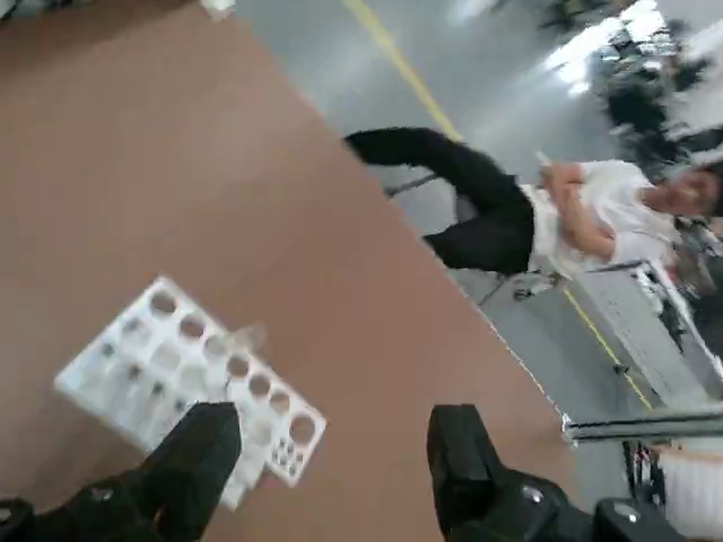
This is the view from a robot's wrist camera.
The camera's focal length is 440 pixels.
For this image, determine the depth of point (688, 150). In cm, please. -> 558.2cm, roughly.
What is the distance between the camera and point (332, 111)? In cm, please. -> Its depth is about 208.3cm.
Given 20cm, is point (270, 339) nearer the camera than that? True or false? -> False
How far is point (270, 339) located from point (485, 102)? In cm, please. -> Roughly 333.1cm.
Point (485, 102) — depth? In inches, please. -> Estimated at 132.8in.
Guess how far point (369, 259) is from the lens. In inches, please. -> About 28.6in.
